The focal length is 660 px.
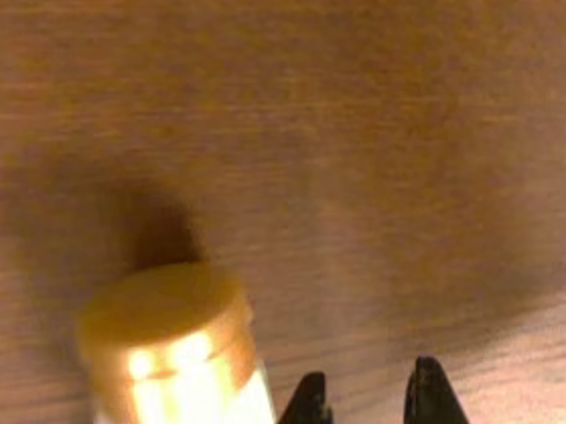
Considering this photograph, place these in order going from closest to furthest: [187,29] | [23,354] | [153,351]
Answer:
[153,351] → [187,29] → [23,354]

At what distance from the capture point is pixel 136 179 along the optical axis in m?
0.212

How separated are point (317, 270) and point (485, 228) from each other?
62mm

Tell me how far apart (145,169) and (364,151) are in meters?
0.070

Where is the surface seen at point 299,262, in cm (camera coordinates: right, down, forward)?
(0.6, 1.7, 22.7)

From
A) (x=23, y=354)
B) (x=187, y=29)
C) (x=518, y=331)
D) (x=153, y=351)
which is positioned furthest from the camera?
(x=518, y=331)

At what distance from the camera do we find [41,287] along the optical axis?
0.218 m

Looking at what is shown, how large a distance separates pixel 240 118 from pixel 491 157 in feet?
0.288

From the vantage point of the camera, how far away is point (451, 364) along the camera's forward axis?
0.245 m

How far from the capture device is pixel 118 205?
214 mm

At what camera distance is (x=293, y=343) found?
0.235 meters

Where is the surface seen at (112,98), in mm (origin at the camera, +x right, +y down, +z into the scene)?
(-51, -35, 204)

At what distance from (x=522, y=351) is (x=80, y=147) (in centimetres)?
17.5

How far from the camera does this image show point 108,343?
0.598 feet

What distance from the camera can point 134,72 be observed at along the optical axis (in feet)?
0.664

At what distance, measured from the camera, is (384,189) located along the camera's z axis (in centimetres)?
22.2

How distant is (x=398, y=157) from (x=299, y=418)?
15.2cm

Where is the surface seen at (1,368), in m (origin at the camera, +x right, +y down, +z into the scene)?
(-0.090, 0.050, 0.225)

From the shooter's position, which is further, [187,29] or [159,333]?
[187,29]

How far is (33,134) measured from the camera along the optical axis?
0.205 meters

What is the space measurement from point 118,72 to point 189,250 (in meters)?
0.061

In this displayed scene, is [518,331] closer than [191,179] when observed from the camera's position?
No

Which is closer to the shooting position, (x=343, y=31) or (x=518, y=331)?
(x=343, y=31)
